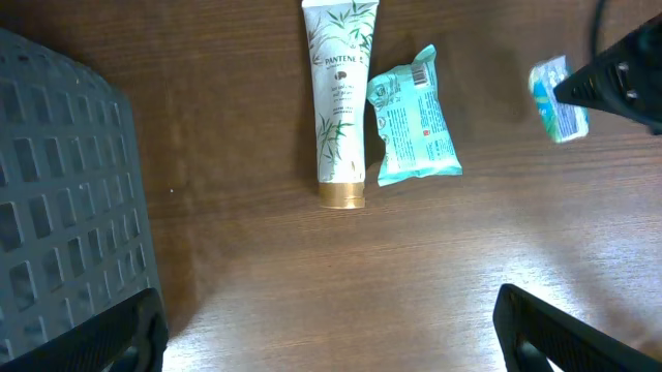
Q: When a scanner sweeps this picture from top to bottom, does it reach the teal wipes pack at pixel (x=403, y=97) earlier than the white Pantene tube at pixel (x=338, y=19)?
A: no
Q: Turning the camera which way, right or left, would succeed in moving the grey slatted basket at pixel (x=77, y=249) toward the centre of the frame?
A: left
